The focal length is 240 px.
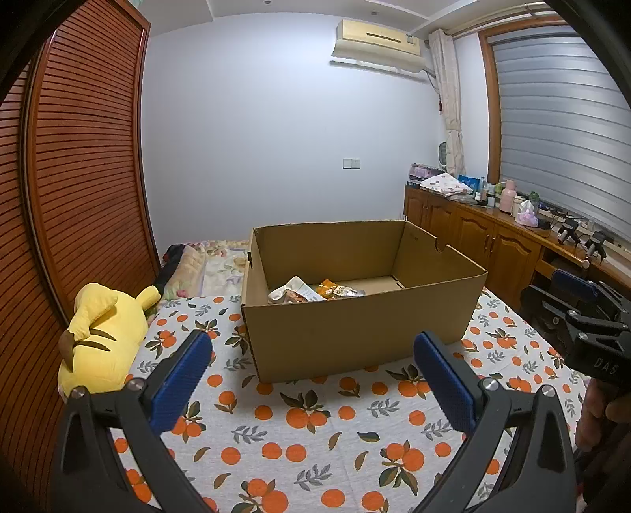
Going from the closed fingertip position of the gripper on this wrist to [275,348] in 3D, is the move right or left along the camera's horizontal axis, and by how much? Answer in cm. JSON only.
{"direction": "left", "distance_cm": 3.9}

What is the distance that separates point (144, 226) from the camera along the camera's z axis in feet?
3.267

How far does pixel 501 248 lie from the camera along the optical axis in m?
1.177

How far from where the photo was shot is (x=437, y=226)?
1855mm

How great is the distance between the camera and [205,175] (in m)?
1.856

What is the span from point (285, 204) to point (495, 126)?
6.579 ft

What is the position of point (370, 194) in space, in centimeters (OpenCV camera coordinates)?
(55.3, -65.0, 223.7)

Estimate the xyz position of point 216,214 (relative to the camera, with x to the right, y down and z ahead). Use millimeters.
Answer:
(-875, -427, 2028)

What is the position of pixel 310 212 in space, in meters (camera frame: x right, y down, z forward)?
(-0.029, -0.457, 2.208)

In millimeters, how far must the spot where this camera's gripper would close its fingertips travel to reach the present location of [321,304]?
90

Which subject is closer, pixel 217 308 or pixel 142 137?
pixel 217 308

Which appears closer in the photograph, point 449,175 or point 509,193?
point 509,193

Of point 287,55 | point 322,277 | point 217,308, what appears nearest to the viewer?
point 217,308

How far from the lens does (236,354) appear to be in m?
0.308

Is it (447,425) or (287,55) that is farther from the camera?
(287,55)

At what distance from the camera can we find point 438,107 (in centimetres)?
191.9

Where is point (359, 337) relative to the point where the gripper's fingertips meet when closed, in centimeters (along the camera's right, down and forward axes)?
(5.0, 4.8, 12.3)

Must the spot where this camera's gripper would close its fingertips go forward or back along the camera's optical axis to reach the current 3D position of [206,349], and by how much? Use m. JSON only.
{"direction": "back", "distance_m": 0.029}

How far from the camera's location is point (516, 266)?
1.057 metres

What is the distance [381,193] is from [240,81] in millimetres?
1685

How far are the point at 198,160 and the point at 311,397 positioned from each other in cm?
209.8

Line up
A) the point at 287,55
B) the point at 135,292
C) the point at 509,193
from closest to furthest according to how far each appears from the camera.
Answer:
the point at 135,292 → the point at 509,193 → the point at 287,55

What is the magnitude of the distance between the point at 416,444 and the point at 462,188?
6.509 ft

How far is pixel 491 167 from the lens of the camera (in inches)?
58.31

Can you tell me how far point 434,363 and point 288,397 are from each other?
0.215m

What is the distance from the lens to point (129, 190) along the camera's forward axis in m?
0.837

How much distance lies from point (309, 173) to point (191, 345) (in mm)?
2118
